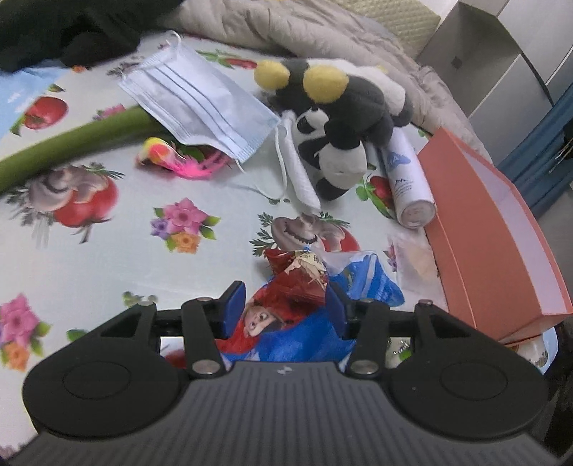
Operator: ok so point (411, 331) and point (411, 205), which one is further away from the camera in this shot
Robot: Point (411, 205)
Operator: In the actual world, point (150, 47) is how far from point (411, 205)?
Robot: ~538 millimeters
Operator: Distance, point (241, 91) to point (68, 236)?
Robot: ~231 millimeters
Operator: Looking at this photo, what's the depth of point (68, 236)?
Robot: ~164 millimeters
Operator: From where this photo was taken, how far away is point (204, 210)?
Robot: ~239 millimeters
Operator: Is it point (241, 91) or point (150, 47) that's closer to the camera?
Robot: Point (241, 91)
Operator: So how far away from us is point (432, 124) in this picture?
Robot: ~646 millimeters
